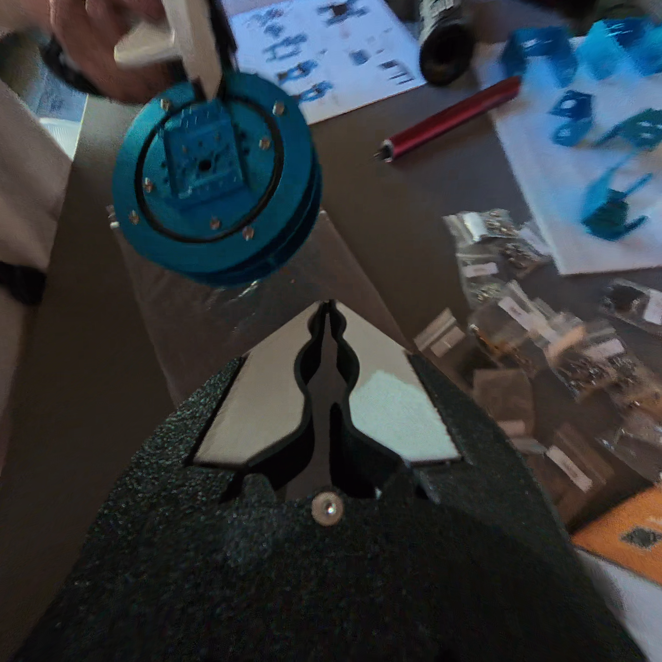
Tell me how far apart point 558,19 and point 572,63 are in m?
0.139

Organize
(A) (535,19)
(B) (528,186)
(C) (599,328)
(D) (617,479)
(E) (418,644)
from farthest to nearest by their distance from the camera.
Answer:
(A) (535,19), (B) (528,186), (C) (599,328), (D) (617,479), (E) (418,644)

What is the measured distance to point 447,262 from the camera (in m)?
0.241

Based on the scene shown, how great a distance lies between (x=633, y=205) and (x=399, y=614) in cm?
38.1

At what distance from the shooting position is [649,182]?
26.5 cm

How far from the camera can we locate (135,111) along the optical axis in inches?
11.62

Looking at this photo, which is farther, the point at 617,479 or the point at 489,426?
the point at 617,479

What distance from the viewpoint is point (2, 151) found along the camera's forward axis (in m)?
0.221

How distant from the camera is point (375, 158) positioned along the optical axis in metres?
0.279

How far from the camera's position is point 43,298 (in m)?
0.226

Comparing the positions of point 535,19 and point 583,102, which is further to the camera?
point 535,19

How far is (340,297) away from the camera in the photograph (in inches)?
9.04

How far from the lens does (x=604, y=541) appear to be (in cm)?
15.5

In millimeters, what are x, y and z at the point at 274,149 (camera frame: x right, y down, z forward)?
(-30, -96, 147)

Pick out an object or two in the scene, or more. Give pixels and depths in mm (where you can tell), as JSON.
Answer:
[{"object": "red screwdriver", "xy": [451, 114], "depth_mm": 272}, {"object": "clear plastic bag", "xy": [258, 315]}, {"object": "assembly", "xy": [214, 179], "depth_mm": 145}]

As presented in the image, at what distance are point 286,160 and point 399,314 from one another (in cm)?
13.6

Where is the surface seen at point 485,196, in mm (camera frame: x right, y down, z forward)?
(148, -128, 264)

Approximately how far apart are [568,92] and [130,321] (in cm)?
45.6
